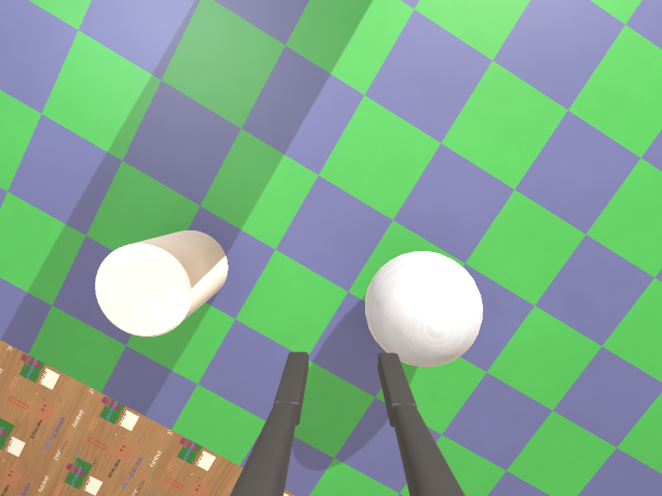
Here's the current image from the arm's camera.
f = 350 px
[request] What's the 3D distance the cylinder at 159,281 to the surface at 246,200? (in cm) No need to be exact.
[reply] about 8 cm
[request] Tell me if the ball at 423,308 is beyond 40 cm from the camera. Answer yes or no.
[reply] no
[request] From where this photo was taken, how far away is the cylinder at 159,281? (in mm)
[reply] about 176 mm
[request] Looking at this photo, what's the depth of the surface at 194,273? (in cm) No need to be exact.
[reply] about 19 cm
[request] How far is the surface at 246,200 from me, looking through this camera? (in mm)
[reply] about 233 mm
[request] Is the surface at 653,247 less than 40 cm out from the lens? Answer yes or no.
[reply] yes
